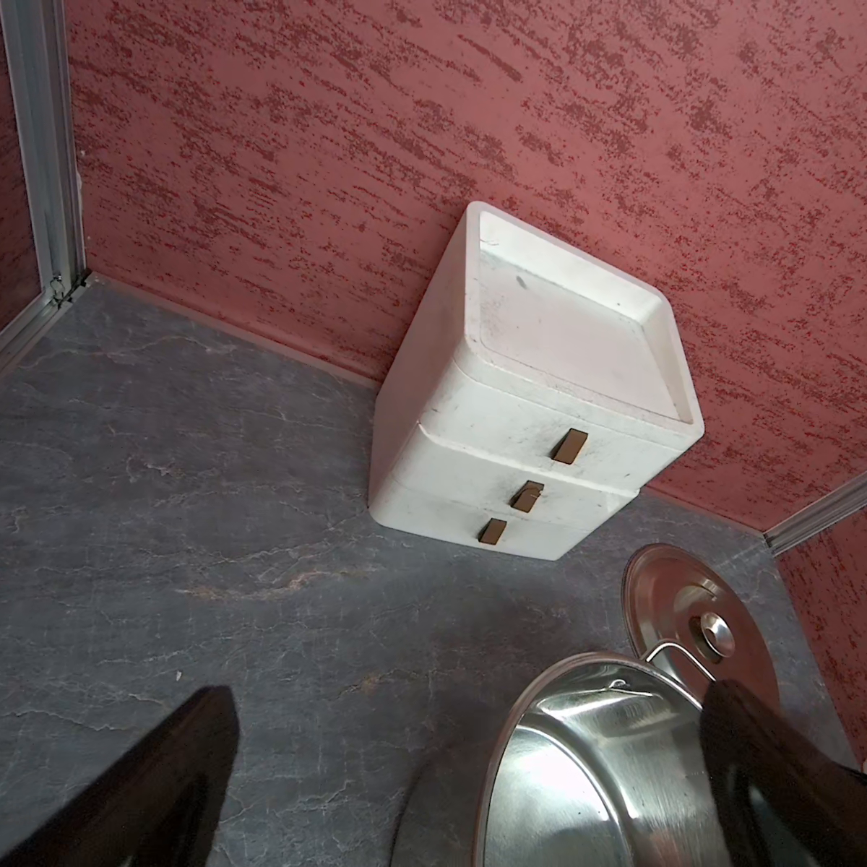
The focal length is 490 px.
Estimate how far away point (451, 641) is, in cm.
50.9
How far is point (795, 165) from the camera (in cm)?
48.6
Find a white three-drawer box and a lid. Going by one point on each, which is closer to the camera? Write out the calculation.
White three-drawer box: pixel (539, 407), depth ≈ 42.5 cm
Lid: pixel (683, 606), depth ≈ 68.2 cm
Compare the depths: 42.5 < 68.2
Closer: white three-drawer box
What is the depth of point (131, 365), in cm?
52.1
